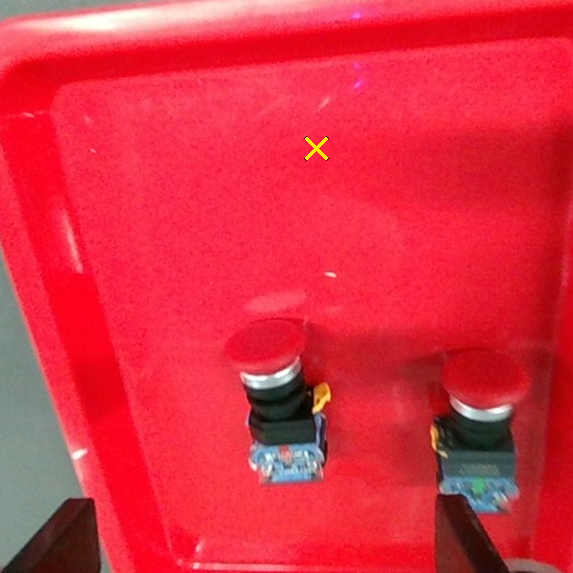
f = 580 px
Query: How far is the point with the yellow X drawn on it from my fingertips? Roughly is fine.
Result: ~0.15 metres.
